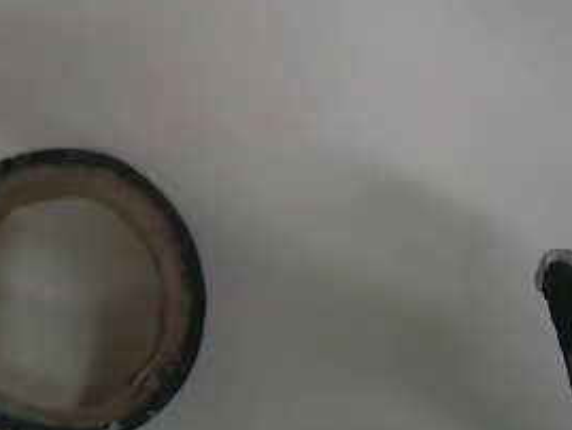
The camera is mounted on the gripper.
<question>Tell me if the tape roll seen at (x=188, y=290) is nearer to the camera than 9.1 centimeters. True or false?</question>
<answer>false</answer>
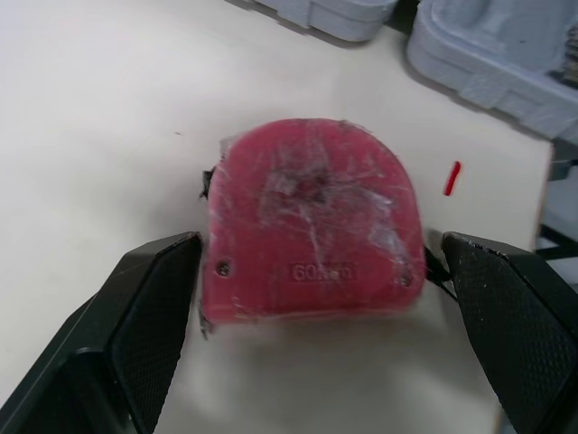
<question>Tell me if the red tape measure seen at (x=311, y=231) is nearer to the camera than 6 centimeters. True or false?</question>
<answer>false</answer>
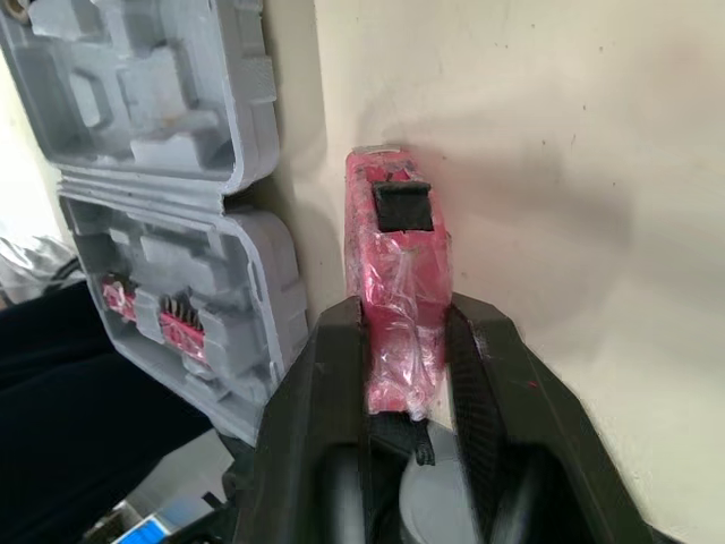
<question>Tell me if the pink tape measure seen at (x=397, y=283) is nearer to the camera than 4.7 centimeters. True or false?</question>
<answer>false</answer>
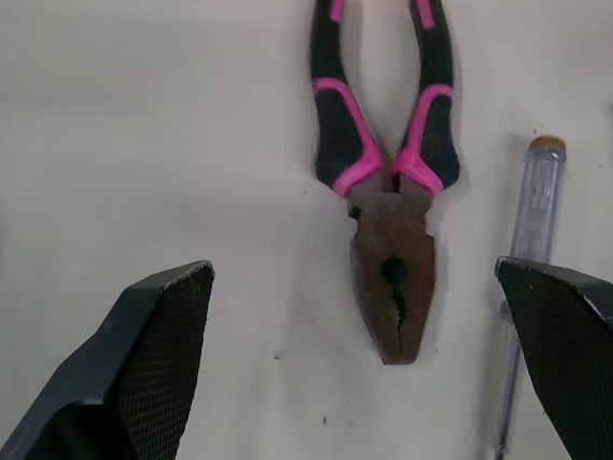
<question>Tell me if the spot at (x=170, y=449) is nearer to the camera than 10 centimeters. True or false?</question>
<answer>true</answer>
